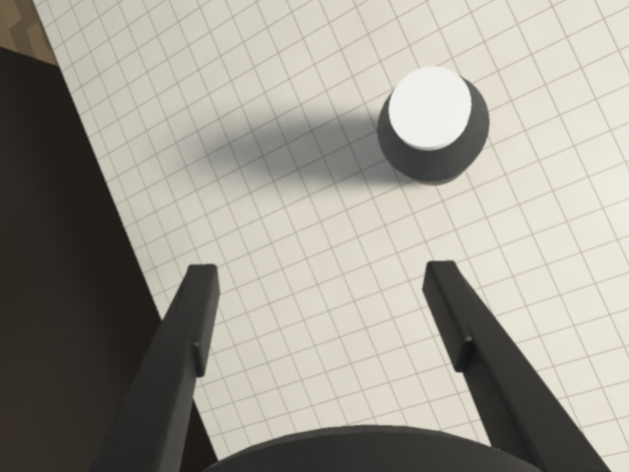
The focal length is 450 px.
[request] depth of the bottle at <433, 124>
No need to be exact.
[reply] 174 millimetres, roughly.
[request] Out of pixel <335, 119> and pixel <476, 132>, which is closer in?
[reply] Pixel <476, 132>.
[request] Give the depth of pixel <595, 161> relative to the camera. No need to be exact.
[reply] Around 307 millimetres.
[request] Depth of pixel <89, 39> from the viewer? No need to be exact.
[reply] 402 millimetres, roughly.
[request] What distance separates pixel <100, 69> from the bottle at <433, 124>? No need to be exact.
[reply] Looks like 347 millimetres.
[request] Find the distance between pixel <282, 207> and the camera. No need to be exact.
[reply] Its depth is about 367 millimetres.
